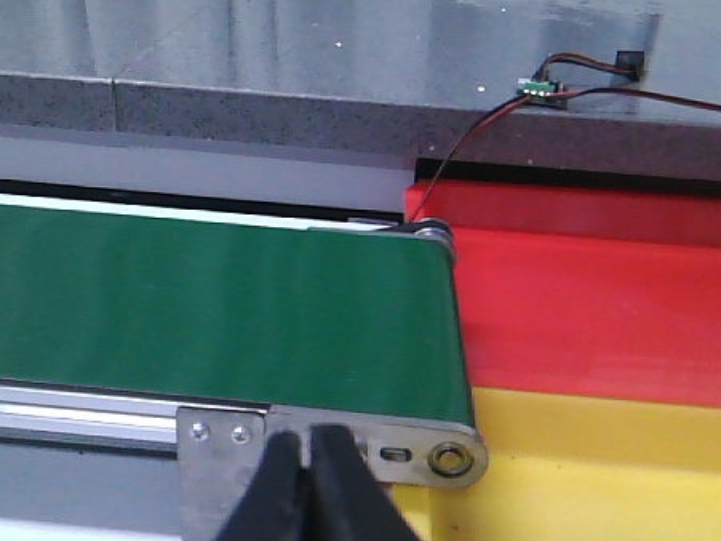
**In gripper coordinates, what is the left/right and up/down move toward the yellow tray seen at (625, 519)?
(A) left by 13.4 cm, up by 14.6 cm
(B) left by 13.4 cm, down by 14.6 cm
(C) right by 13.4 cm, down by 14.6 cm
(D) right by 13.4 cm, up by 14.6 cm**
C

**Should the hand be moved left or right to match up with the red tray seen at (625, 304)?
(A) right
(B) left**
A

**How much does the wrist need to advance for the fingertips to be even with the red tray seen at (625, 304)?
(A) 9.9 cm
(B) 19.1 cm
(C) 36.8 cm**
C

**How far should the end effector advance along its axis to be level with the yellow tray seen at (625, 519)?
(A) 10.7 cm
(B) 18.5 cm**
B

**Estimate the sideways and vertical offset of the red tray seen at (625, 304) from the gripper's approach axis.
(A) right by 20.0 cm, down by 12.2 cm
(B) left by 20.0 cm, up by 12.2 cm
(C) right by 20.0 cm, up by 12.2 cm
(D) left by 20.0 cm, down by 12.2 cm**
A

